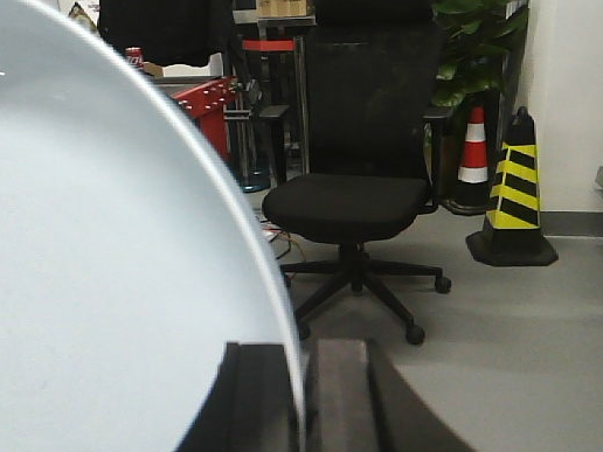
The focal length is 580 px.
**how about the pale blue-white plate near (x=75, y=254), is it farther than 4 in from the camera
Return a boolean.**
true

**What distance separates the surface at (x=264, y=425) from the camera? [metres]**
0.087 m

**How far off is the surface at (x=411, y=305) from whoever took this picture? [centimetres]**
218.5 cm

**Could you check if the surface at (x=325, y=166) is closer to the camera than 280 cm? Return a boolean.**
true

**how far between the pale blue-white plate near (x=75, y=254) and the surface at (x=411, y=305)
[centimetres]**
210.3 cm

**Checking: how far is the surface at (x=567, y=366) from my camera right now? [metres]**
1.787 m

